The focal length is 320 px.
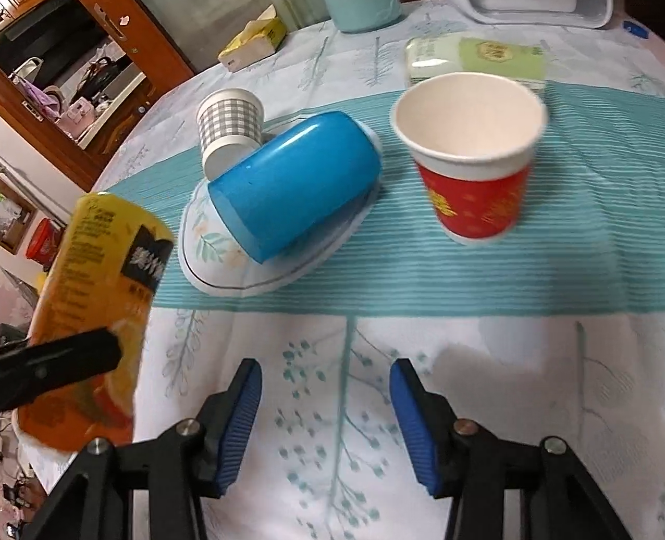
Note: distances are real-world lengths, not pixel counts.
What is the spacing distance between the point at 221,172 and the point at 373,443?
0.236 meters

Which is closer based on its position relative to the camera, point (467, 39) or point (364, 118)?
point (467, 39)

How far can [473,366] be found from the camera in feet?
0.457

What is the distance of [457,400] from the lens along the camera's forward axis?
13.4 cm

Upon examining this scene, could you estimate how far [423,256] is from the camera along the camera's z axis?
0.584ft

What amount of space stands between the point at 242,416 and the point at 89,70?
76.40 inches

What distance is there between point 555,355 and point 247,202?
18.5 cm

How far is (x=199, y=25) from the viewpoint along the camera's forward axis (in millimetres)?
533

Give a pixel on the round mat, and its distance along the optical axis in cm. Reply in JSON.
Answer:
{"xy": [220, 268], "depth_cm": 23.7}

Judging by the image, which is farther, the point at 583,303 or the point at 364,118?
the point at 364,118

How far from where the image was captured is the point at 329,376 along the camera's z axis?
0.164m

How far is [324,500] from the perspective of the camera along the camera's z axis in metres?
0.130

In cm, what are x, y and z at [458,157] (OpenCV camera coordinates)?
(4.7, -4.2, 10.7)

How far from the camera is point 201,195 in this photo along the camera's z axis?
302 mm

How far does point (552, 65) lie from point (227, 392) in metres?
0.384

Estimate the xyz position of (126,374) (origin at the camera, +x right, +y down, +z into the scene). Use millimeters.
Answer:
(-92, 46, 115)

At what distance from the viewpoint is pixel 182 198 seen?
316 millimetres

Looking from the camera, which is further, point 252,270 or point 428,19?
point 428,19
